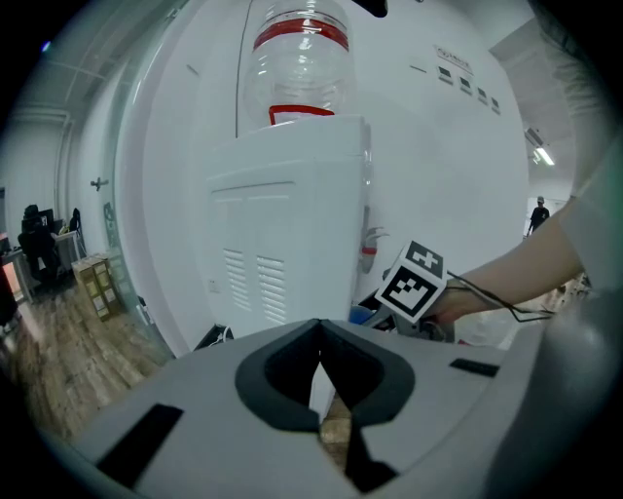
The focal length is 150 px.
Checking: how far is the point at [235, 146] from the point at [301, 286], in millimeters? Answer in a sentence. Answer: The point at [235, 146] and the point at [301, 286] sit about 222 mm from each other.
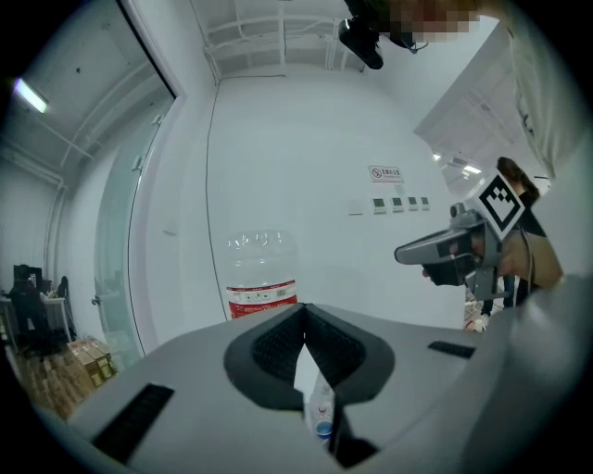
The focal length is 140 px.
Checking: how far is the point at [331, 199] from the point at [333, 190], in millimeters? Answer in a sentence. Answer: The point at [331, 199] and the point at [333, 190] sit about 57 mm from each other.
